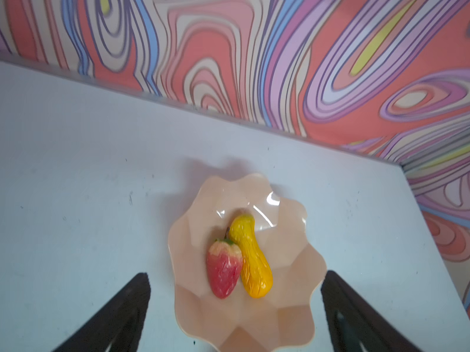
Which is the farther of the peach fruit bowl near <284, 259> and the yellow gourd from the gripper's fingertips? peach fruit bowl
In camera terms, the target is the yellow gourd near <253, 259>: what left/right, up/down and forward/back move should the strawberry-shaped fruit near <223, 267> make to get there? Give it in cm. 4.5 to the right, 0.2 up, 2.3 forward
